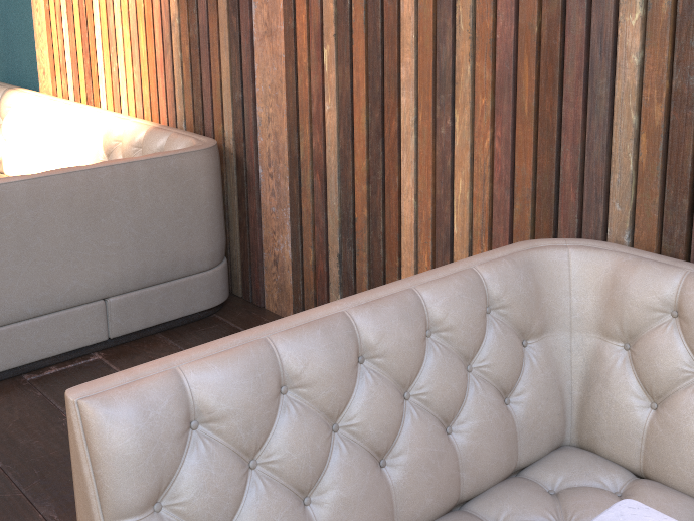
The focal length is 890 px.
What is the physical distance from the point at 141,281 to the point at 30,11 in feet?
10.3

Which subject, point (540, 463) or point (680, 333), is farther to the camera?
point (540, 463)

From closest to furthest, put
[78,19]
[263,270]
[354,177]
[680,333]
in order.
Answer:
[680,333]
[354,177]
[263,270]
[78,19]

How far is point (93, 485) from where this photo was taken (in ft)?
6.15

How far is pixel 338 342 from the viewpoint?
7.21 feet

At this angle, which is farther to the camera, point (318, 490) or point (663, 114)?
point (663, 114)

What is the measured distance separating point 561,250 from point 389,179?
1044mm

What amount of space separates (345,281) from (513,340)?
1499 millimetres

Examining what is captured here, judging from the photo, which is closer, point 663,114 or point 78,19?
point 663,114

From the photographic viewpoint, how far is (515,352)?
2562 mm

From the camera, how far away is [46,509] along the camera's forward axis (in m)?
3.00

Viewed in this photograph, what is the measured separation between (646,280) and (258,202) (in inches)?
90.2

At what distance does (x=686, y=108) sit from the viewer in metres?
2.52

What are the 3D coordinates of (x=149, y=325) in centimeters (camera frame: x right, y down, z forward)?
(-92, 30, 424)

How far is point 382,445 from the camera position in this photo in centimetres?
227

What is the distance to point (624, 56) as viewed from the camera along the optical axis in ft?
8.65

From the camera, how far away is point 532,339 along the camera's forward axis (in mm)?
2657

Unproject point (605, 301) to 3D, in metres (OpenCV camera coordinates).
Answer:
(0.76, 0.12, 2.64)

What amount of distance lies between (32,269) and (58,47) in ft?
8.56

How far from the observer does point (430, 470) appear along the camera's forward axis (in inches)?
92.3

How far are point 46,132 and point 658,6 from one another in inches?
167

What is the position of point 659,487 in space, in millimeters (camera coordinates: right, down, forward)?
(847, 611, 2477)

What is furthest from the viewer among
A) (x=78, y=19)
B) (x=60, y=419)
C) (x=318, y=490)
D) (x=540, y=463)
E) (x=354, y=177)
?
(x=78, y=19)
